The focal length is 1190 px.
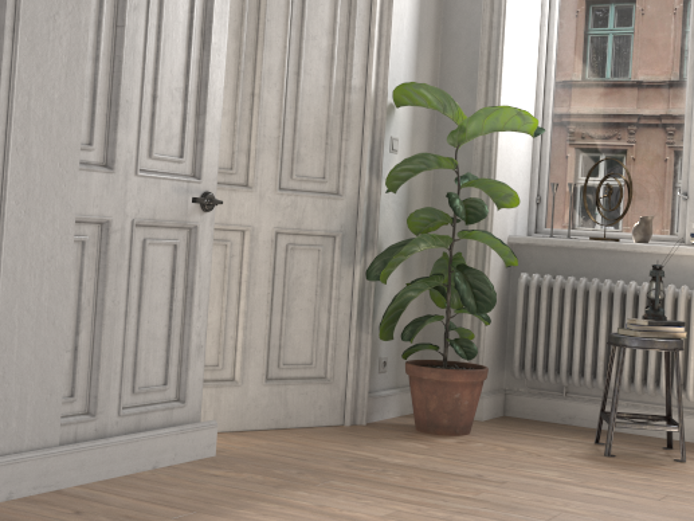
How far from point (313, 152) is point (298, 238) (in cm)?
40

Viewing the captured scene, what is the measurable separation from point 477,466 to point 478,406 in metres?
1.23

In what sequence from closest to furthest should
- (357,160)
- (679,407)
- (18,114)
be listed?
1. (18,114)
2. (679,407)
3. (357,160)

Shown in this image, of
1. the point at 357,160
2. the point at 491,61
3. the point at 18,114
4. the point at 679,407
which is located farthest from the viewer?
the point at 491,61

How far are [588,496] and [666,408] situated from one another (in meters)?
1.30

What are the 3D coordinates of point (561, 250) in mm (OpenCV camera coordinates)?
(1108, -52, 6111)

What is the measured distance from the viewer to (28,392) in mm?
3874

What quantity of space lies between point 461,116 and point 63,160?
226 centimetres

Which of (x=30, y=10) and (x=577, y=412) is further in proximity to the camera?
(x=577, y=412)

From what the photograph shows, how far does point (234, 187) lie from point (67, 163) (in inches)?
52.1

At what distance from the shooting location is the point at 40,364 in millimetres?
3910

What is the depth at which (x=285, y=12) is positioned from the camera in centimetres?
529

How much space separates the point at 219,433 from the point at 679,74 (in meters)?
2.95

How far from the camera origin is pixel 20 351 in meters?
3.83

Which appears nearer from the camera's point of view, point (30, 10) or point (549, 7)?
point (30, 10)

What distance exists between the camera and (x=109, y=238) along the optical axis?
13.7 feet

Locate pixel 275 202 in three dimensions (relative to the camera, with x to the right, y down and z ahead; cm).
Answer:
(-32, -26, 532)

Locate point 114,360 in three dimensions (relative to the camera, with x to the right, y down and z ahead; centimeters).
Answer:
(-81, 35, 424)

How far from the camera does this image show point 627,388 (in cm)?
576

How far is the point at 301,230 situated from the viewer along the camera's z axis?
540 centimetres

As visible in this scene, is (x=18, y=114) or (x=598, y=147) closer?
(x=18, y=114)

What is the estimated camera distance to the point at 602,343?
19.1ft

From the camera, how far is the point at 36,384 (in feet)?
12.8
